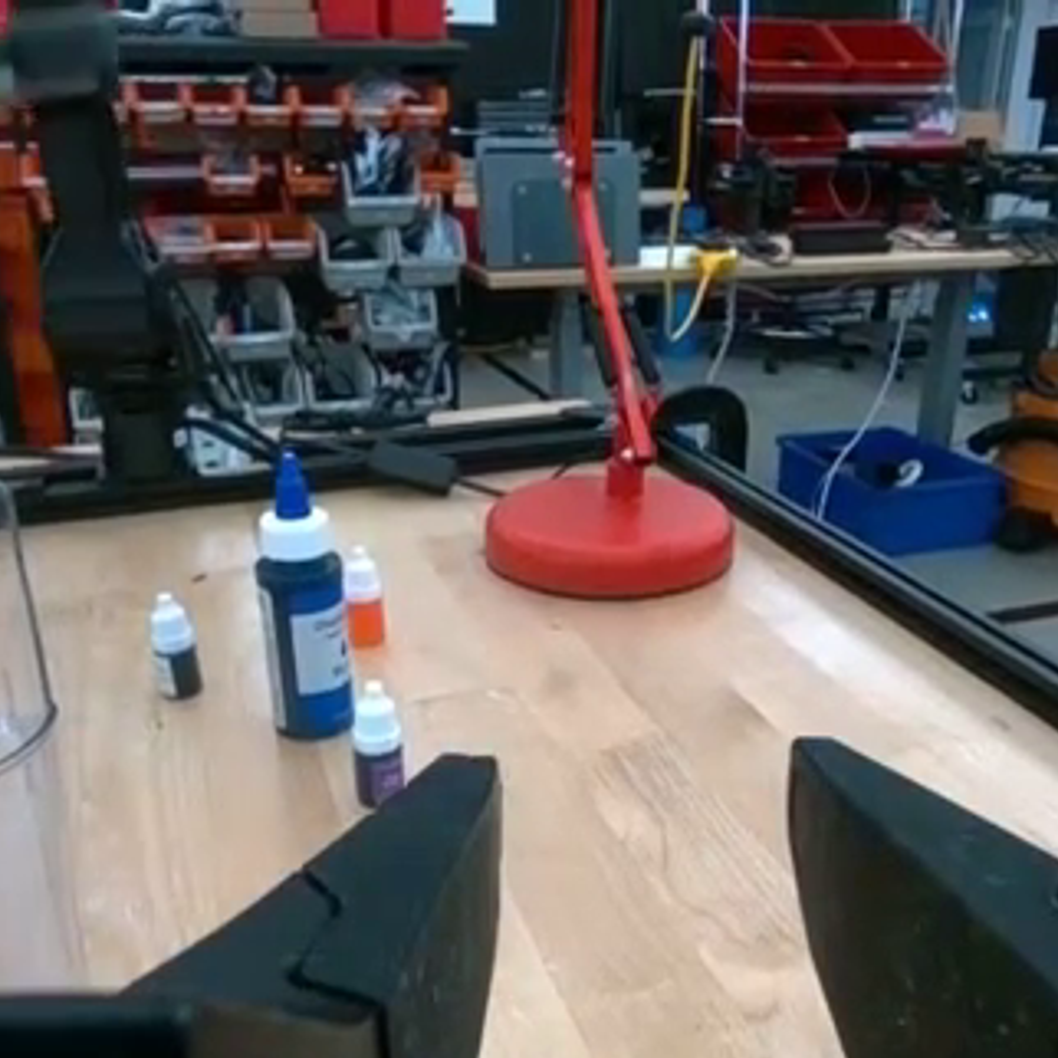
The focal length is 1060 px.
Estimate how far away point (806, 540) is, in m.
0.65
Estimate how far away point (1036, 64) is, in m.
4.33
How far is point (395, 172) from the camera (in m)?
2.19
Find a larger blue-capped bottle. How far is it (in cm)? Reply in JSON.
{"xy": [303, 609], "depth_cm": 43.1}
